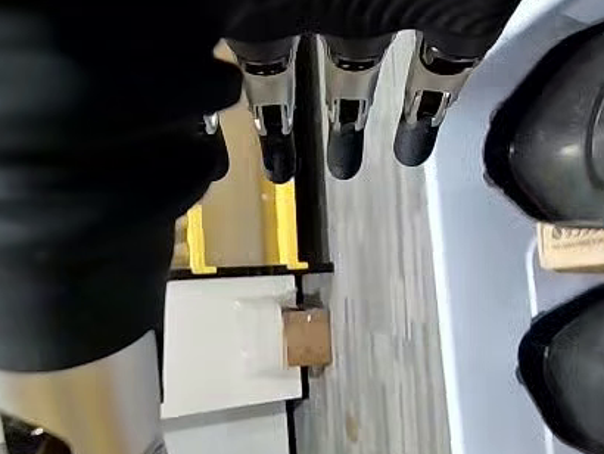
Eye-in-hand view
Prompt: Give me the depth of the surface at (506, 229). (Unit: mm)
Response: About 355 millimetres from the camera.

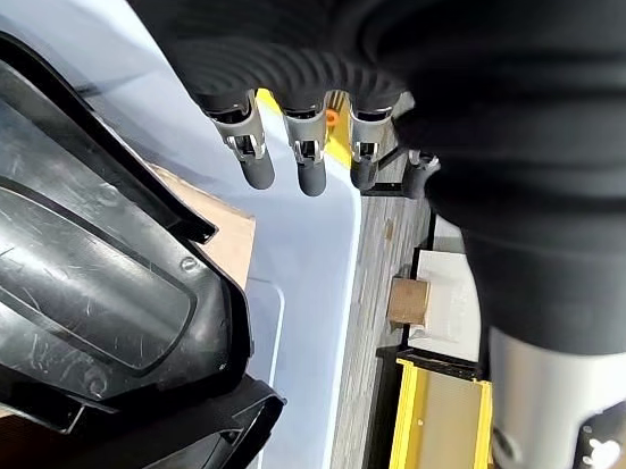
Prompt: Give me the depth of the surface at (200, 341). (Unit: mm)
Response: About 298 millimetres from the camera.

